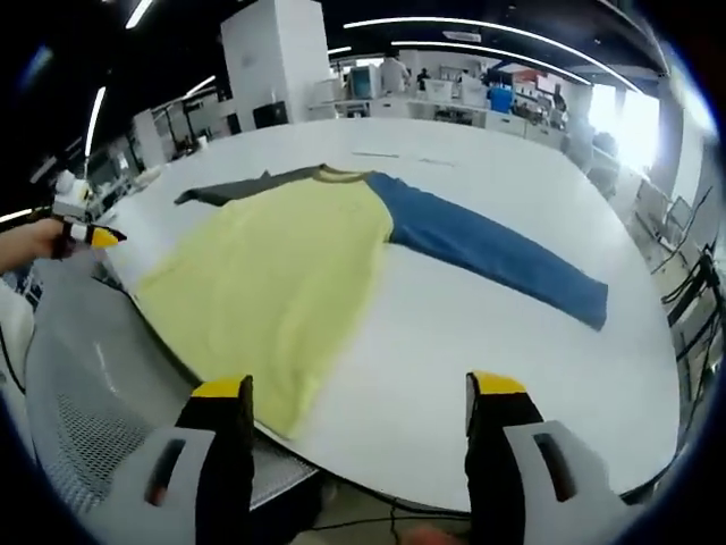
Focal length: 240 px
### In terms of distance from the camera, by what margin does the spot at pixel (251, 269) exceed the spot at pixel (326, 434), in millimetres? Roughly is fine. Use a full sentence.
Relative to the spot at pixel (326, 434), the spot at pixel (251, 269) is further back by 137 mm.

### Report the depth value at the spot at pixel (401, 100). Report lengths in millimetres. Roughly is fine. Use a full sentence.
Measured from the camera, the spot at pixel (401, 100) is 1917 mm away.

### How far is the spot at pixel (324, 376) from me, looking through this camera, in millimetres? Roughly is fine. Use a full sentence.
The distance between the lens and the spot at pixel (324, 376) is 180 mm.

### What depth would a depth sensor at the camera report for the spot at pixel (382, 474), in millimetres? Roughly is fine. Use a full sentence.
The picture puts the spot at pixel (382, 474) at a depth of 121 mm.

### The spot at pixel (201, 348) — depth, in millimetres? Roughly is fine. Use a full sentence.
The depth of the spot at pixel (201, 348) is 205 mm.

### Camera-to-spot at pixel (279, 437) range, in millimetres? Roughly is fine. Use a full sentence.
The picture puts the spot at pixel (279, 437) at a depth of 143 mm.

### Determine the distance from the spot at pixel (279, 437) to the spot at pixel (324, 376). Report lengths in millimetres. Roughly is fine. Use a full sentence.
From the spot at pixel (279, 437) to the spot at pixel (324, 376) it is 64 mm.

